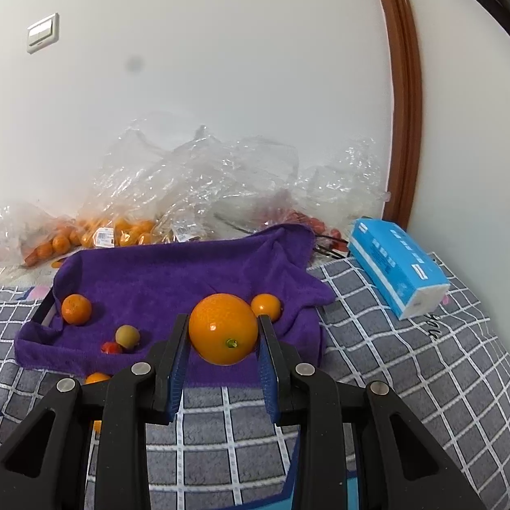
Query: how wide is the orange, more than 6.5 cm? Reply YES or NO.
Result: NO
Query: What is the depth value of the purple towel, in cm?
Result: About 36.1 cm
